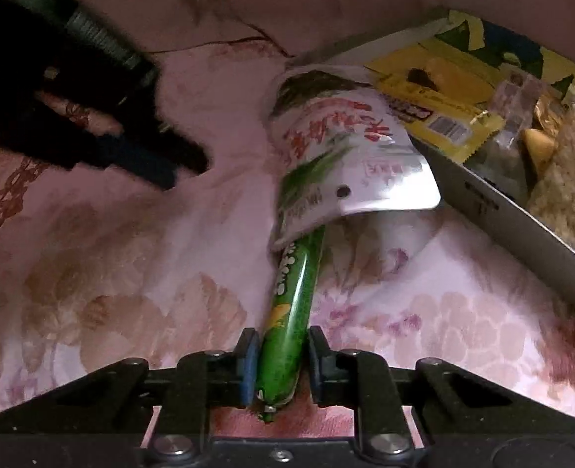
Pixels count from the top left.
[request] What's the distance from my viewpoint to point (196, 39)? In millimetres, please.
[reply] I'd say 384 mm.
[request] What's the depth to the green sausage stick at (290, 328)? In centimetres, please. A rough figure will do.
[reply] I'd estimate 13 cm.
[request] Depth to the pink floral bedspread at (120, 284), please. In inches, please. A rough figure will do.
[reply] 8 in.
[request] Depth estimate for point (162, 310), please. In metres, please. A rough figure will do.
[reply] The camera is 0.18 m from point (162, 310).
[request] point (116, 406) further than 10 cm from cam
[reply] No.
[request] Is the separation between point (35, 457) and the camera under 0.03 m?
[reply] No.
